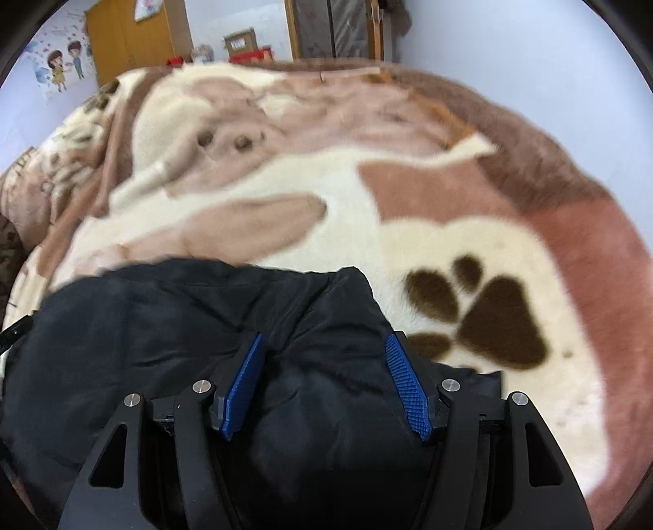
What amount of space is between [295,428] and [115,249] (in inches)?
13.15

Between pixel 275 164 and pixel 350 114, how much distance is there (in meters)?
0.217

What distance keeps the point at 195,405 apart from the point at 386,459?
2.99 inches

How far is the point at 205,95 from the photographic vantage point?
1.280ft

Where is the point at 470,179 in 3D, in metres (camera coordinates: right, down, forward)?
(0.161, -0.104, 0.231)

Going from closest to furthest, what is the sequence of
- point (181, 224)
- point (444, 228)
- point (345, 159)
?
point (444, 228) < point (181, 224) < point (345, 159)

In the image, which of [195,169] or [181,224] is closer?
[181,224]

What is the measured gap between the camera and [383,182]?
24.6 centimetres

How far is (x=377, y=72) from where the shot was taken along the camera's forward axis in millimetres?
561

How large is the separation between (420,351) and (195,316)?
0.140 m

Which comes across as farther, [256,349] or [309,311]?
[309,311]

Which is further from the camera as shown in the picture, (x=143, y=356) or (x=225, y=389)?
(x=143, y=356)

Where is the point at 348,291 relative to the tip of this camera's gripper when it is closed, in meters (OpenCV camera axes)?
(0.011, -0.027, 0.006)

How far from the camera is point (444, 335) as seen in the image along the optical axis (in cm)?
15.0

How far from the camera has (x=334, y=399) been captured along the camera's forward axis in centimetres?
10.4

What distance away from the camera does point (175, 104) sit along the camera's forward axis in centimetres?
35.2

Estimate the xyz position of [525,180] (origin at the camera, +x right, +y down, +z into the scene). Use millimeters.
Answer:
(230, -106, 205)

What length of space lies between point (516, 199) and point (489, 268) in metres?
0.102

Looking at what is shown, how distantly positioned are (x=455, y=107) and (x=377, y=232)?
0.349 meters

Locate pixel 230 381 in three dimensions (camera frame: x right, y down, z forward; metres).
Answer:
(-0.033, 0.038, 0.077)

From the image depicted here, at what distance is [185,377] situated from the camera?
0.111m

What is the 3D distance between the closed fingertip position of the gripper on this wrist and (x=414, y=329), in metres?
0.064

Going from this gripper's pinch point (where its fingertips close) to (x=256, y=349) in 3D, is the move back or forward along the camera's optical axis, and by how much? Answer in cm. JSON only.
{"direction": "back", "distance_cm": 2.6}

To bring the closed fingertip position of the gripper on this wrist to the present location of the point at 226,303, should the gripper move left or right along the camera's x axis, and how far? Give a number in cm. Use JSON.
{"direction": "left", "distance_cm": 5.8}

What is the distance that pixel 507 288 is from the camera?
15.3 centimetres

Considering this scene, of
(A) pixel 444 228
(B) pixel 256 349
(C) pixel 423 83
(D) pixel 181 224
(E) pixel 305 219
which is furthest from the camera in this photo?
(C) pixel 423 83

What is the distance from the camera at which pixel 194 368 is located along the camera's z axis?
115 millimetres
